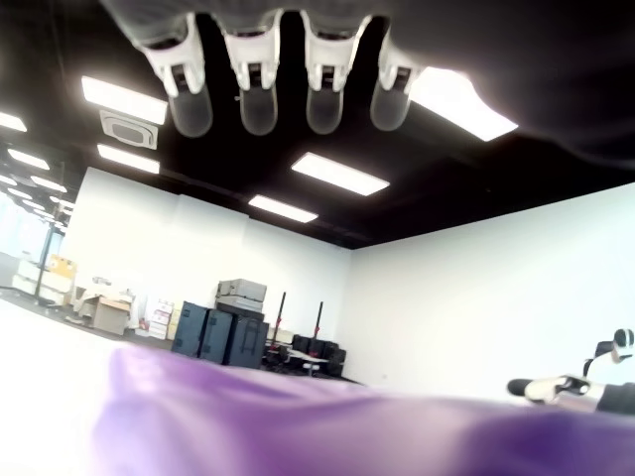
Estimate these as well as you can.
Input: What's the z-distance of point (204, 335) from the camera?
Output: 4.59m
